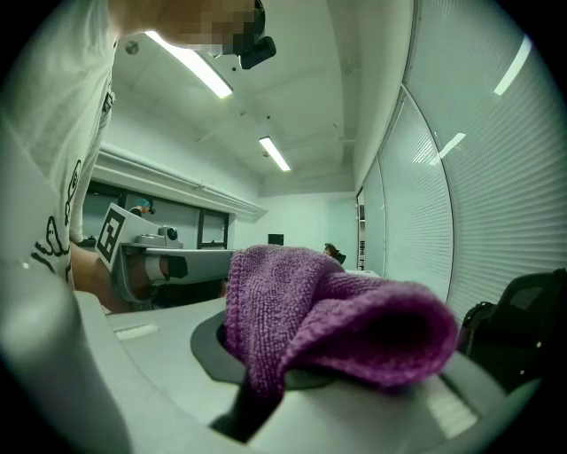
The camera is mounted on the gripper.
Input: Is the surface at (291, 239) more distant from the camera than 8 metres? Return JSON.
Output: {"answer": false}
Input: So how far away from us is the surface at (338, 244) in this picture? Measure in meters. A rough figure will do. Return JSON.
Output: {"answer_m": 3.5}
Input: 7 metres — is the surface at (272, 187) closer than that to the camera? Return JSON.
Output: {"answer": true}
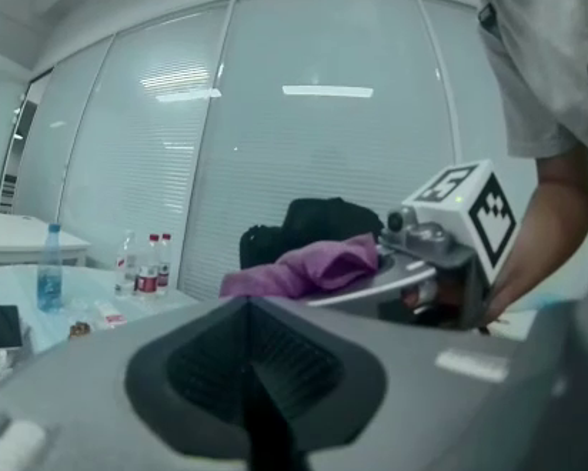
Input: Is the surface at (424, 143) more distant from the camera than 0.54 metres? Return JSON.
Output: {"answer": true}
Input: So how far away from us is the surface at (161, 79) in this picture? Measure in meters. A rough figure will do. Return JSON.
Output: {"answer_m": 0.9}
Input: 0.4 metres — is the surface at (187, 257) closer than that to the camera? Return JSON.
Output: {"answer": false}
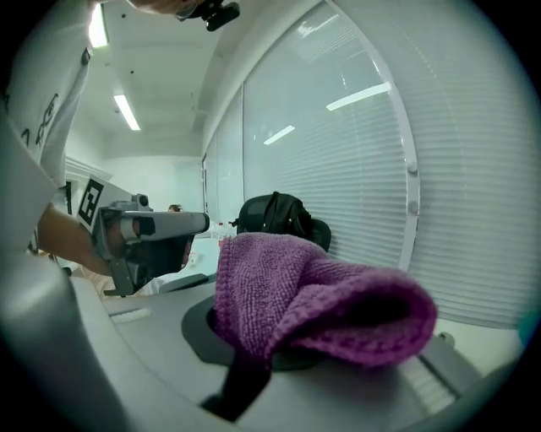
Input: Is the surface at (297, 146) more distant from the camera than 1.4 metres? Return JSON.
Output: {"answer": false}
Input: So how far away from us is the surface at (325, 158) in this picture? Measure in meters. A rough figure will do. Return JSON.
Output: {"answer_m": 0.5}
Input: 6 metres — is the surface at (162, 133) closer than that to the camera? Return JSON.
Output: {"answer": true}
